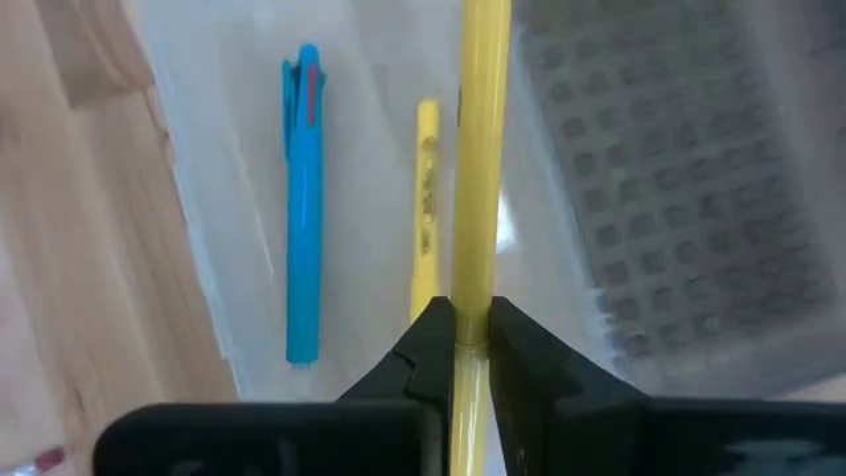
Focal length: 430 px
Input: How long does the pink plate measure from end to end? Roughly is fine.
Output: can't see any pink plate
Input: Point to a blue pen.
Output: [302, 198]
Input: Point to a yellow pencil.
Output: [479, 159]
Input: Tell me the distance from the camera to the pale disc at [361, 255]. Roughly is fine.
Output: not found
